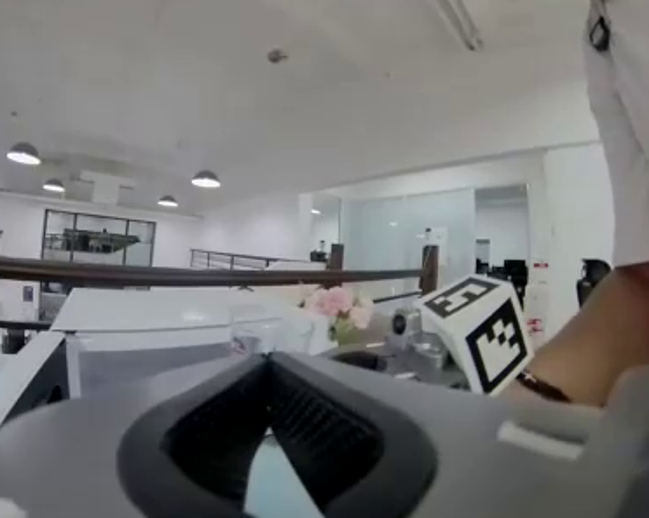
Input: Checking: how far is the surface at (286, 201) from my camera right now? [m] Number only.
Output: 4.96
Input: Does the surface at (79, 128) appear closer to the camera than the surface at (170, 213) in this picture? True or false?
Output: true
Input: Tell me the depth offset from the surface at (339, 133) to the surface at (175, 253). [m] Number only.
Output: 1.81
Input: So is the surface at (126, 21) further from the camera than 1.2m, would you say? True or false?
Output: true
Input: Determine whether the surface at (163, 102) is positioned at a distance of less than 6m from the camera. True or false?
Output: true
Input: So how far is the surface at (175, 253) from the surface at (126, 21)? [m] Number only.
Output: 4.86
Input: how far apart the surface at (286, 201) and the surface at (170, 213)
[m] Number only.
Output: 2.97
